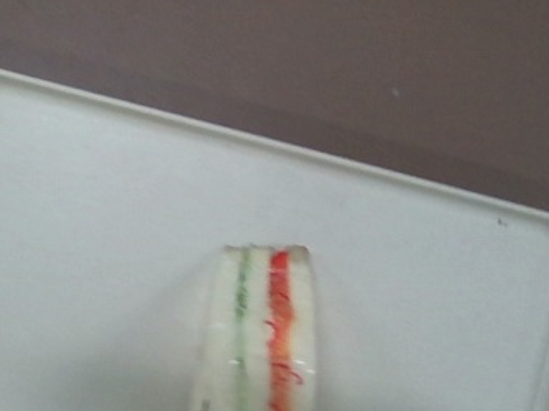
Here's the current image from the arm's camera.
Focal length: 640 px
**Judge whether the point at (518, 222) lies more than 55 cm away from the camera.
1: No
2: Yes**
1

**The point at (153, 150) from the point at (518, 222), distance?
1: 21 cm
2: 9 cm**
1

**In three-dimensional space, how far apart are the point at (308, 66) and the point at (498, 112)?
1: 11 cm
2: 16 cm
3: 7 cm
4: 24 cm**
1

